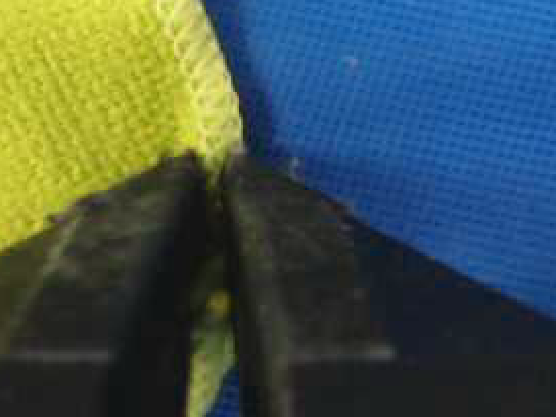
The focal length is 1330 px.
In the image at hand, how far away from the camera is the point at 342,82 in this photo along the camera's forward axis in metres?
0.160

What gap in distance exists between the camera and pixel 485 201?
0.162 metres

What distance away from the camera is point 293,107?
6.39 inches

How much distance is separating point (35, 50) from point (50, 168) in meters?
0.015

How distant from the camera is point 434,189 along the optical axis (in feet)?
0.531

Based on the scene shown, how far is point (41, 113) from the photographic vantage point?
16.1 centimetres

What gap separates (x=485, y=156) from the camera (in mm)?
162

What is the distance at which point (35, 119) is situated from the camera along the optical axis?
0.527ft

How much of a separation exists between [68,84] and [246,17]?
0.076 ft

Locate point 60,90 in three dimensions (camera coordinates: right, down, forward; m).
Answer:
(-0.027, -0.014, 0.161)

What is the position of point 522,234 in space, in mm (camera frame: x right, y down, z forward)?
(30, 3, 163)

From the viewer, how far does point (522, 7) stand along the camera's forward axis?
16.3 cm

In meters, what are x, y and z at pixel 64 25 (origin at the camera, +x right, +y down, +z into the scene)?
(-0.026, -0.022, 0.162)

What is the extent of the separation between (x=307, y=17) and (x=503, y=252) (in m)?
0.037

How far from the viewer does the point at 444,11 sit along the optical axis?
16.2 cm
